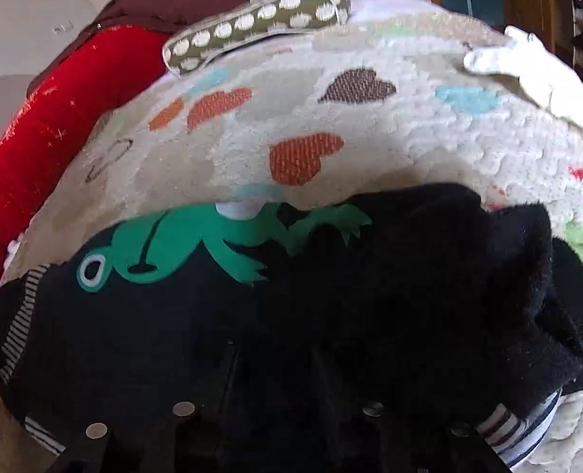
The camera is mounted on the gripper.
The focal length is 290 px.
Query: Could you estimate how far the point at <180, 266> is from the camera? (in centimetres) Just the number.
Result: 15.1
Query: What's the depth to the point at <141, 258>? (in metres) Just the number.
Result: 0.159
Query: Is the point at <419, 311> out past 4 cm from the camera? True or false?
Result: true
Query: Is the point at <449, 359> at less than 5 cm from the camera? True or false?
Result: false
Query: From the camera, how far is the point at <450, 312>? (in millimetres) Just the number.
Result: 95
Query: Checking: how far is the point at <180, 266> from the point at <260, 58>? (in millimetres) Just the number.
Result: 381
